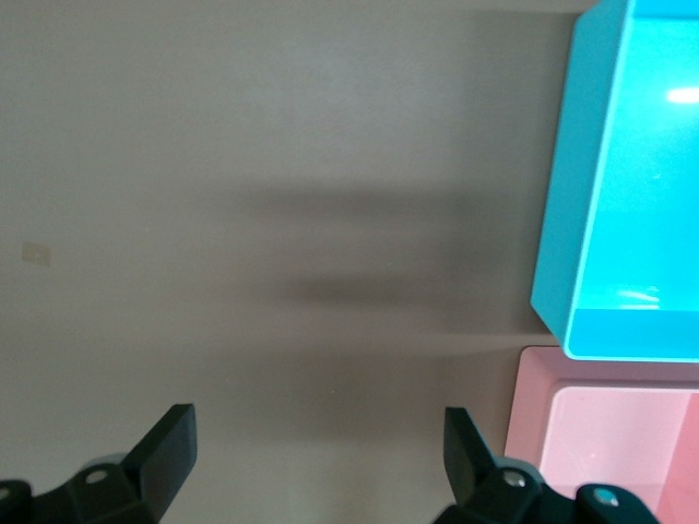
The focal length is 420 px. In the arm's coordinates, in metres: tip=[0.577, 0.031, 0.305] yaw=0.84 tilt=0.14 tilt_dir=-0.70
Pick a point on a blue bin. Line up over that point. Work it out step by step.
Blue bin: pixel (615, 292)
Going straight down, the gripper lands at: (337, 246)
Offset right in the picture ≈ 0.320 m
Offset up in the picture ≈ -0.060 m
Picture right, in the arm's axes = (cos(yaw), sin(yaw)) = (cos(0.84), sin(0.84)) = (0.667, 0.745)
Picture up, in the arm's axes = (-sin(yaw), cos(yaw)) = (-0.745, 0.667)
Move = offset right × picture right + offset up × picture up = 0.320 × (0.667, 0.745) + (-0.060) × (-0.745, 0.667) = (0.258, 0.198) m
Goal = tip + move = (0.577, 0.031) + (0.258, 0.198) = (0.835, 0.229) m
Length of the move = √(0.258² + 0.198²) = 0.325 m
Lined up already (within 0.02 m)? 0.325 ≥ 0.02, so no
